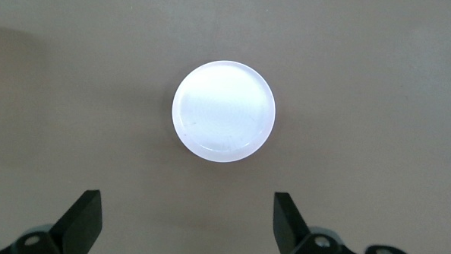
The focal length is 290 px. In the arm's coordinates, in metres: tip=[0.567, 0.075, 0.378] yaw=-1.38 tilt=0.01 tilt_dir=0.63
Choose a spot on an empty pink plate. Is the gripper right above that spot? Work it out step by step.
Empty pink plate: at (223, 110)
Where the gripper would land: (203, 104)
Offset right in the image ≈ 0.037 m
Offset up in the image ≈ -0.013 m
Image right, in the arm's axes = (cos(yaw), sin(yaw)) = (cos(-1.38), sin(-1.38)) = (0.190, -0.982)
Image up, in the arm's axes = (-sin(yaw), cos(yaw)) = (0.982, 0.190)
Move = offset right × image right + offset up × image up = 0.037 × (0.190, -0.982) + (-0.013) × (0.982, 0.190) = (-0.006, -0.039) m
Target = tip + move = (0.567, 0.075) + (-0.006, -0.039) = (0.561, 0.036) m
Distance to move = √((-0.006)² + (-0.039)²) = 0.039 m
Lined up (within 0.02 m)? 0.039 ≥ 0.02, so no
